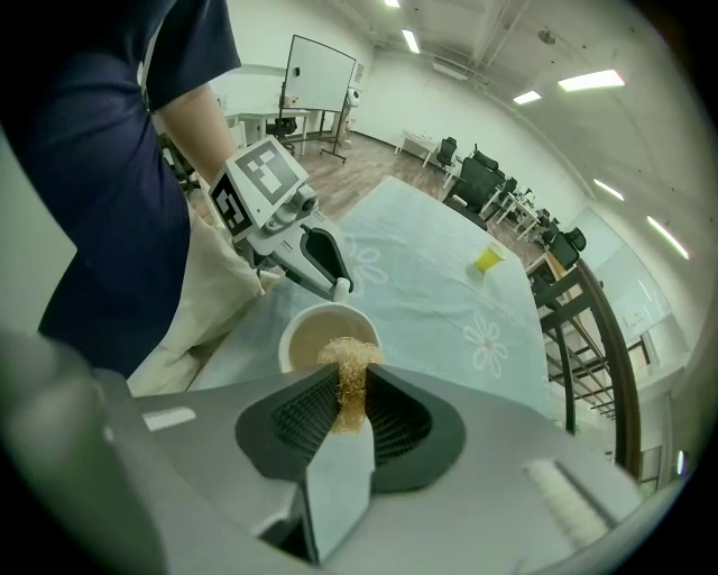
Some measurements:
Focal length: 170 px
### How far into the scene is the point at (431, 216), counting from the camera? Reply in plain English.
The depth of the point at (431, 216) is 58.2 centimeters.

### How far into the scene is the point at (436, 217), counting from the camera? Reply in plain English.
The depth of the point at (436, 217) is 59.3 centimeters.

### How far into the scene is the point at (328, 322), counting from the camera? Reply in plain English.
The depth of the point at (328, 322) is 18.0 centimeters.

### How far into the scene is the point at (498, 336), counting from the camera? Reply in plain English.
The depth of the point at (498, 336) is 34.5 centimeters.

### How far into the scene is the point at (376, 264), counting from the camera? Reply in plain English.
The depth of the point at (376, 264) is 36.3 centimeters.

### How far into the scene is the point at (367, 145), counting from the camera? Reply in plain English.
The depth of the point at (367, 145) is 408.8 centimeters.

